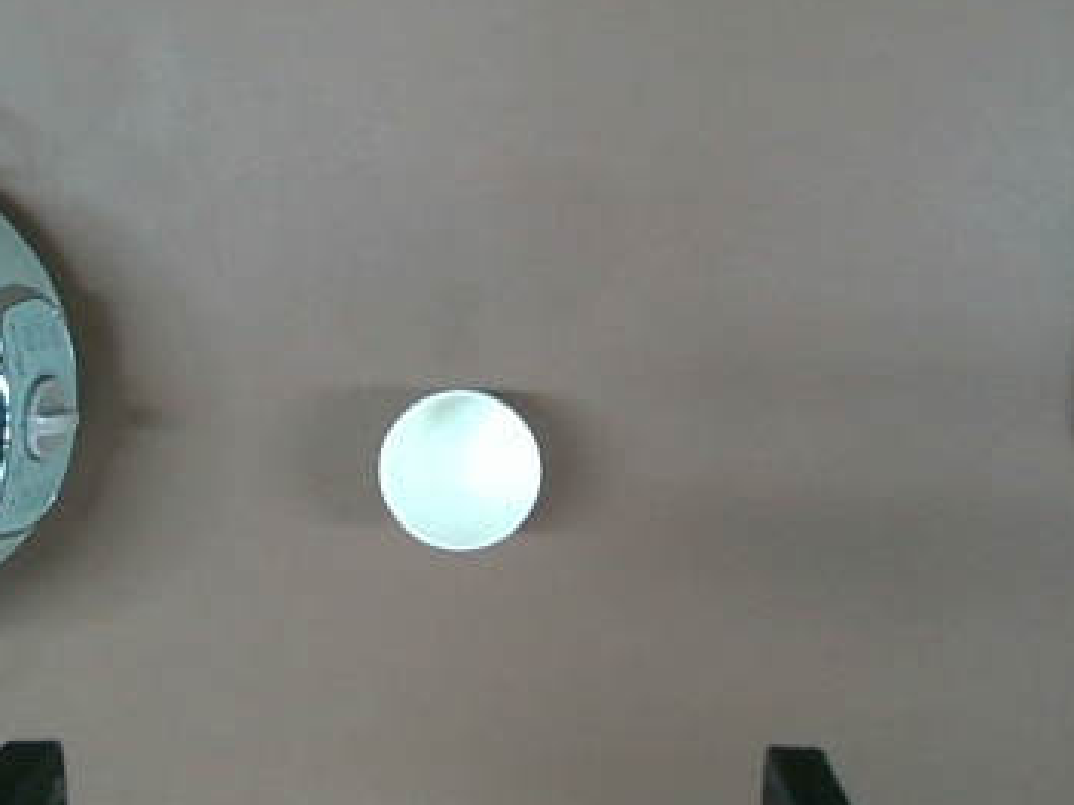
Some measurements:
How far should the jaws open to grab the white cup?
7.7 cm

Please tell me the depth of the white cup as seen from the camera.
57.0 cm

